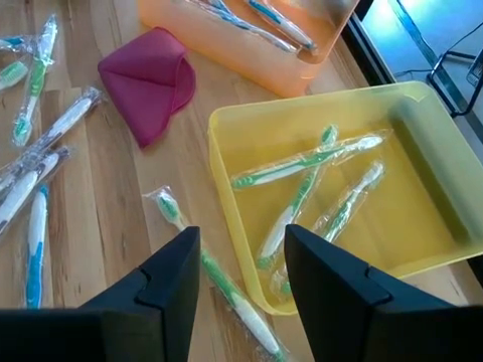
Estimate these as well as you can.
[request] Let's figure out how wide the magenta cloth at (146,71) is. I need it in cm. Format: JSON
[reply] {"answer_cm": 9.6}
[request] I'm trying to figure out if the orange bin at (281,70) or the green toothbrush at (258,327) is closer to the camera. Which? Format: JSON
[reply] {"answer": "green toothbrush"}
